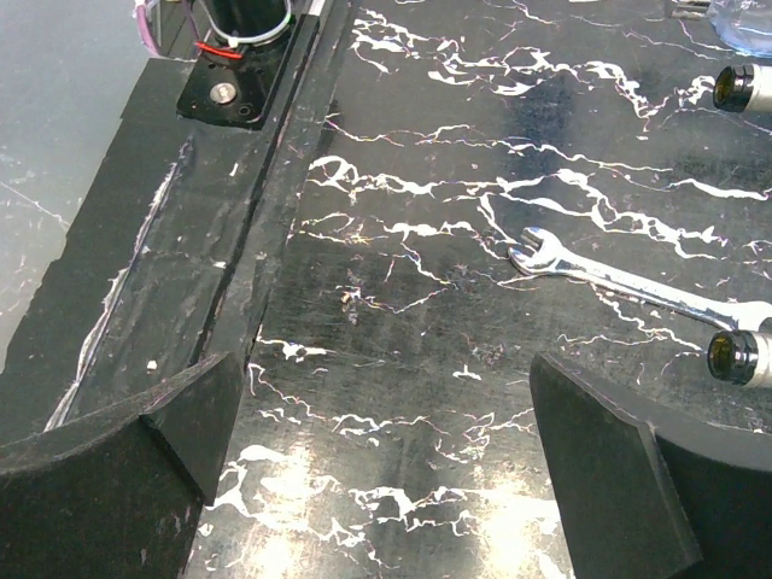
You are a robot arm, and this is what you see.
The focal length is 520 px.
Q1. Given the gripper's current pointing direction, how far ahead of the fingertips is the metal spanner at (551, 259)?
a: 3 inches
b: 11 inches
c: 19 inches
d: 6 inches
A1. d

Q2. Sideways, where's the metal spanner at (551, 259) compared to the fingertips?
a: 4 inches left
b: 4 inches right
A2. b

